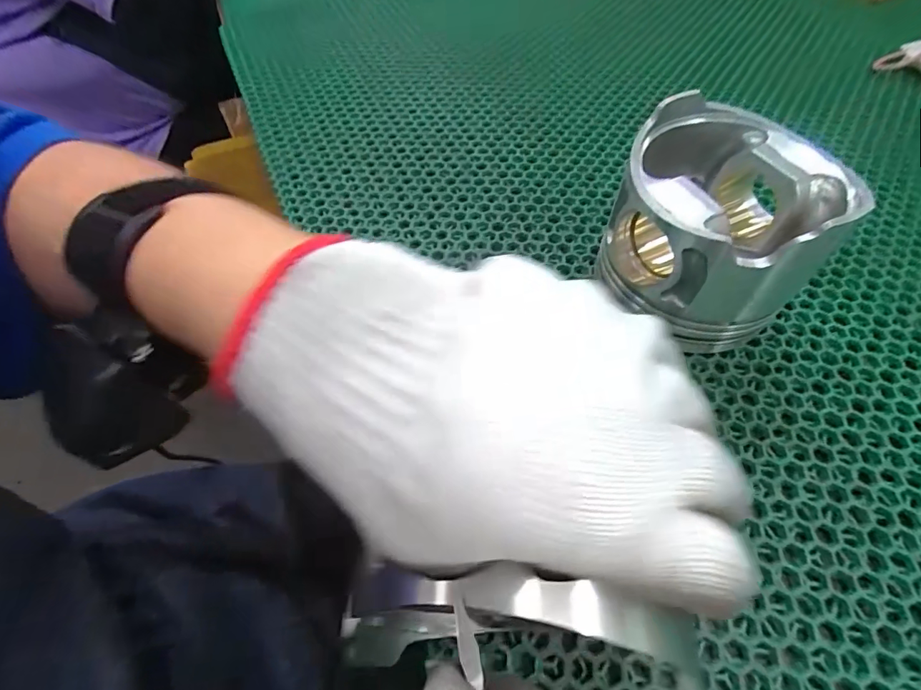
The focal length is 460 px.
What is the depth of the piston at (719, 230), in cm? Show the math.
Opposite edges: (782, 126), (639, 312)
Actual size ≈ 13.9 cm
Size in pixels = √((782 - 639)² + (312 - 126)²) = 235 px
Depth = focal length · actual size / size in pixels = 460 · 13.9 / 235 = 27.2 cm
